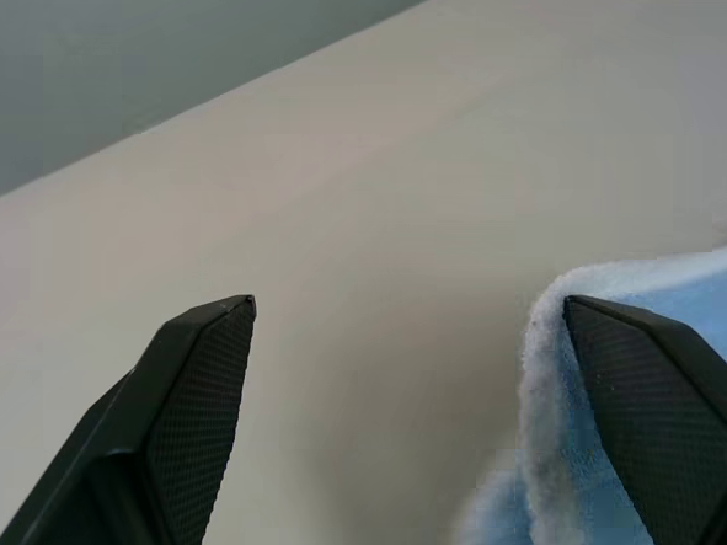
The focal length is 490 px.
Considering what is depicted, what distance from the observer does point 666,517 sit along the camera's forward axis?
7.0 cm

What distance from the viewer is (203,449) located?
2.89 inches

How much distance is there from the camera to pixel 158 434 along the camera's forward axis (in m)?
0.060

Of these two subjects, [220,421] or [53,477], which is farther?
[220,421]

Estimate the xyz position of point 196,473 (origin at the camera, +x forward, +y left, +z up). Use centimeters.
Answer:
(7.1, 2.5, -3.0)

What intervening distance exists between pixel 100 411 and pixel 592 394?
0.274ft

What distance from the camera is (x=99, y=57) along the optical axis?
0.436m

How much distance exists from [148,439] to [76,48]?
1.598ft

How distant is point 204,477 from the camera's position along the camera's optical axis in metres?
0.074

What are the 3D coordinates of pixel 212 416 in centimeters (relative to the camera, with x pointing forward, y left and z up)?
(7.8, 2.4, -2.3)

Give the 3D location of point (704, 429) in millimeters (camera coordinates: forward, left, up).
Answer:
(63, -45, -21)

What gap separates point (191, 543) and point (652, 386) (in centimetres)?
7.2

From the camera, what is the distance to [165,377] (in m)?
0.066

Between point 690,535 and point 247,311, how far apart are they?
8.0cm

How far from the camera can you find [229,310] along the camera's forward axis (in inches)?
3.44

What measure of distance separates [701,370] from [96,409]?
8.3cm

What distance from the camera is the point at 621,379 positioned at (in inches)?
3.20

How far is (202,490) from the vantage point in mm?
73

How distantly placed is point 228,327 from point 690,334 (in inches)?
3.01
